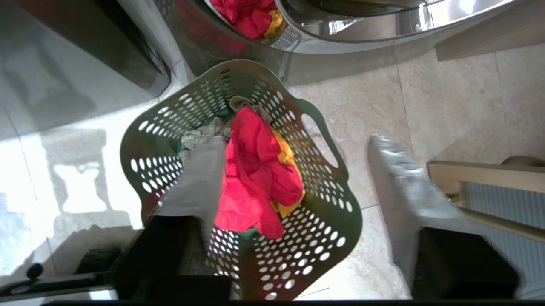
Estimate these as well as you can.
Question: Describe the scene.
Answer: A green perforated basket holding red, yellow and greyish fabric sits on a pale tiled floor, with the gripper's two fingers over it. Above it is a shiny, curved metal surface with more red and yellow visible at its opening. Sunlight and shadows fall across the floor on the left.

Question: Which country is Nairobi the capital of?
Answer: Kenya

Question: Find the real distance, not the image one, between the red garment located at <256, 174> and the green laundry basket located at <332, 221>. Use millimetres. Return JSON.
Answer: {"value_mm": 185}

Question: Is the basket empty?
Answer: No, it has some cloth items in it.

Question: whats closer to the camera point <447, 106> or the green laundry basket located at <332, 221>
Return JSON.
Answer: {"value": "green laundry basket located at <332, 221>"}

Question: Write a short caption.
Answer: A gripper reaches over a laundry basket of colourful fabric on a tiled floor.

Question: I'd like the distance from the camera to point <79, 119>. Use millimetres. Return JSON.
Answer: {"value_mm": 634}

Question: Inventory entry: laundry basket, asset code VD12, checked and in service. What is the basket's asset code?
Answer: The basket's asset code is VD12.

